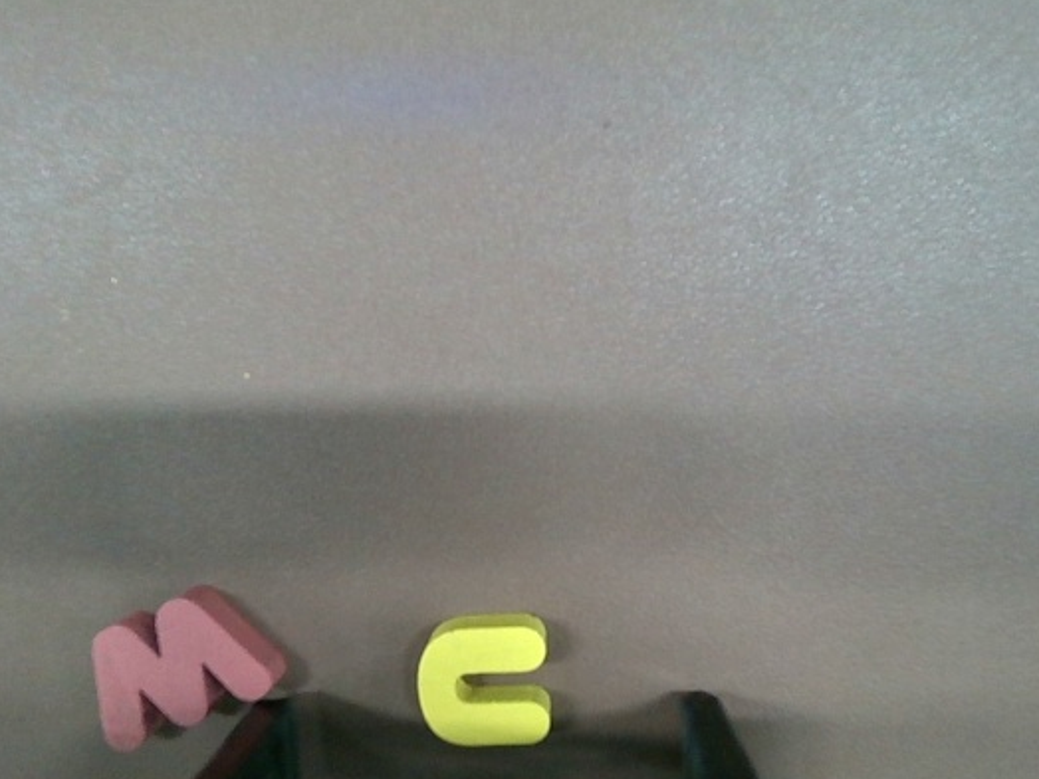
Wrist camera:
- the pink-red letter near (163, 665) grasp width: 2.3 cm
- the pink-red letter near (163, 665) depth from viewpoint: 14.7 cm
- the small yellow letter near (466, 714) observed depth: 14.2 cm
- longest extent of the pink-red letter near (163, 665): 3.4 cm
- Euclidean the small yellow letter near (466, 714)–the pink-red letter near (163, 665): 6.0 cm
